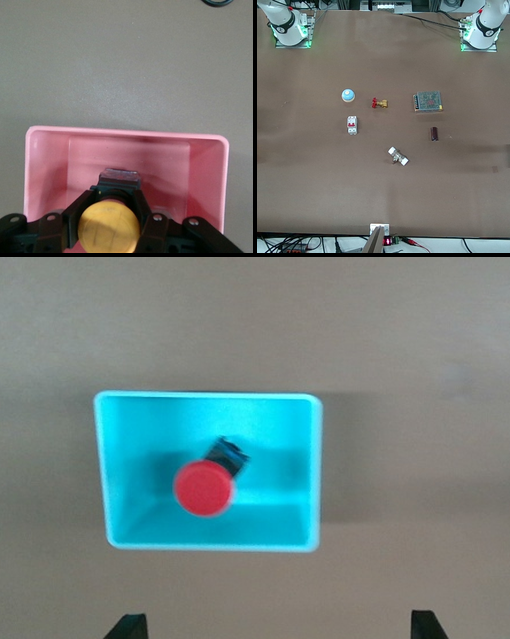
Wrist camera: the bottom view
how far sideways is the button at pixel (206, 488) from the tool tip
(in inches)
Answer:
left 2.2
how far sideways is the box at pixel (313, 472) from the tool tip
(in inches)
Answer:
right 0.5
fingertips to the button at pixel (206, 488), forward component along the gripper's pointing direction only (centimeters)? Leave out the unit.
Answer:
12.5
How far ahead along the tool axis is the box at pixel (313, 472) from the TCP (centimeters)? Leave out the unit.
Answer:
14.7
